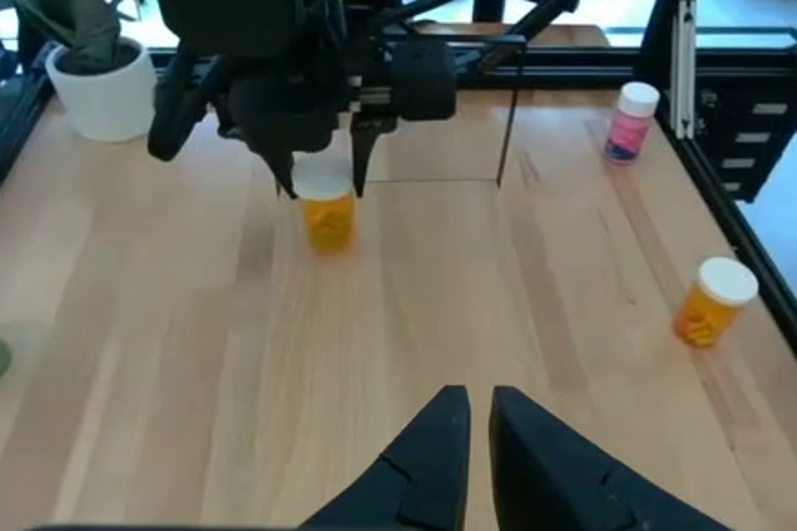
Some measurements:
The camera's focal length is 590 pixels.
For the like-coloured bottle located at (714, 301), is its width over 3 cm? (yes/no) yes
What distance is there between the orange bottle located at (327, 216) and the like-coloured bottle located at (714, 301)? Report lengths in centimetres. roughly 30.7 cm
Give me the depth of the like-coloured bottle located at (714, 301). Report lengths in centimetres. roughly 45.7 cm
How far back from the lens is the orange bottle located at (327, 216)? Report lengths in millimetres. roughly 457 mm
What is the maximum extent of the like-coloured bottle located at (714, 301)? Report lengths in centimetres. roughly 7.5 cm
